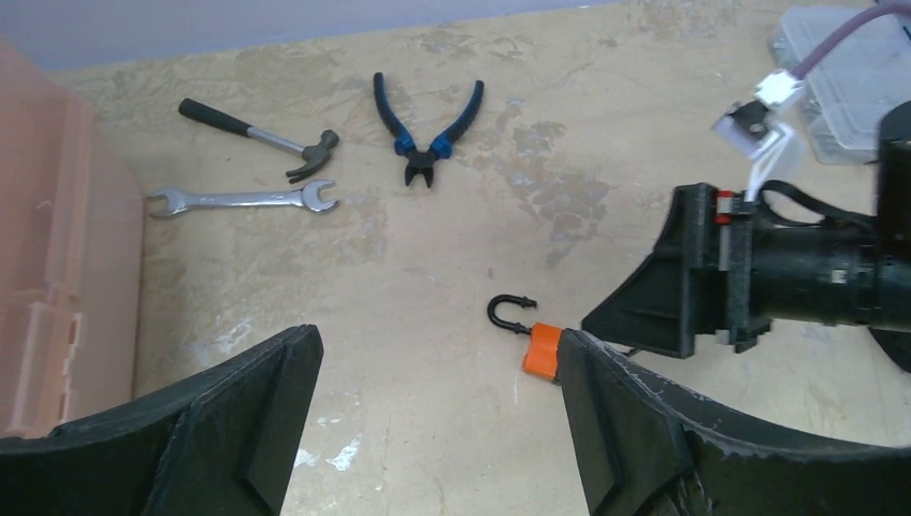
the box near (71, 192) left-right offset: Left by 9.9in.
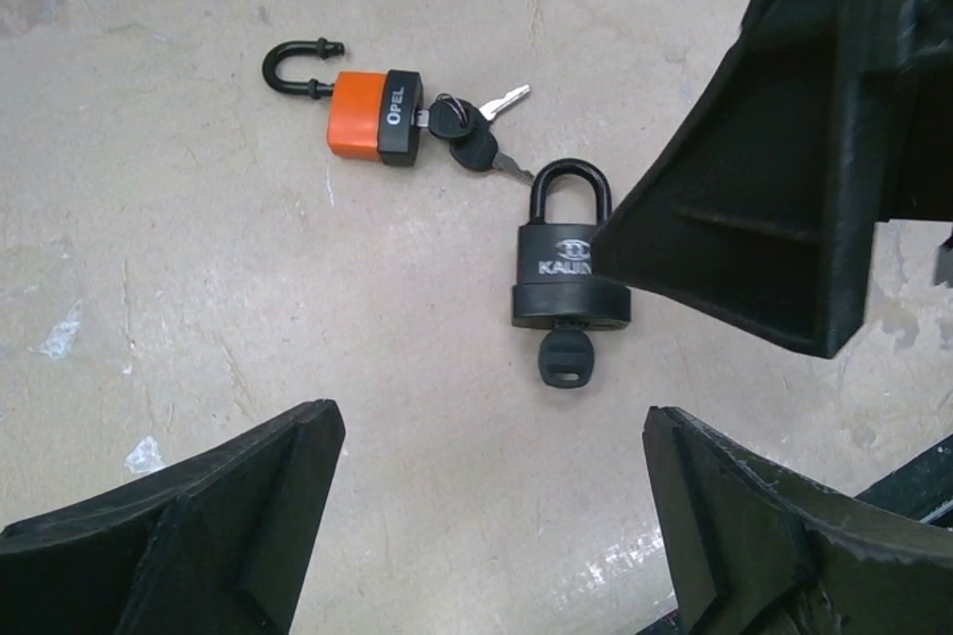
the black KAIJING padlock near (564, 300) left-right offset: Right by 1.1in.
